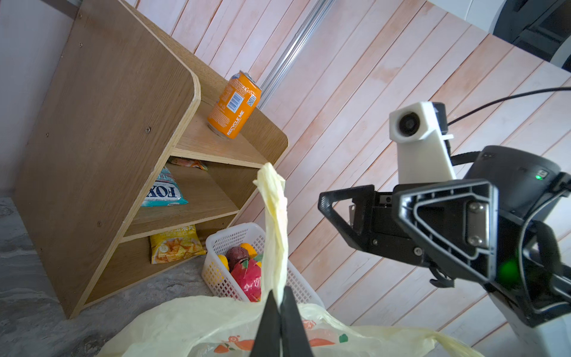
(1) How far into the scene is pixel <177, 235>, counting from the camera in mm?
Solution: 522 mm
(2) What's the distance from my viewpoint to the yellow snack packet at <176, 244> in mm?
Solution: 499 mm
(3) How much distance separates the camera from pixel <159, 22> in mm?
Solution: 421 mm
